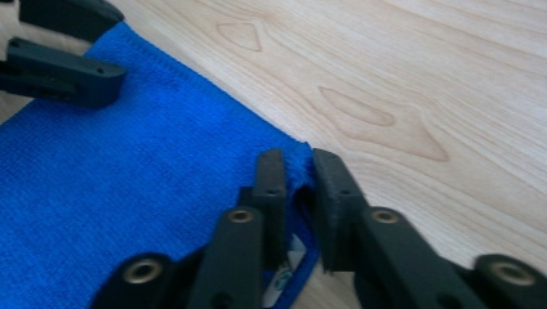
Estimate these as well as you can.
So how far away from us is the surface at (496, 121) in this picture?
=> 11.6 centimetres
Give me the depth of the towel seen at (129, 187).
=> 9.8 centimetres
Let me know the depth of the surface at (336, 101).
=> 12.8 centimetres
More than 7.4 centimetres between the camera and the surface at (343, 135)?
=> yes
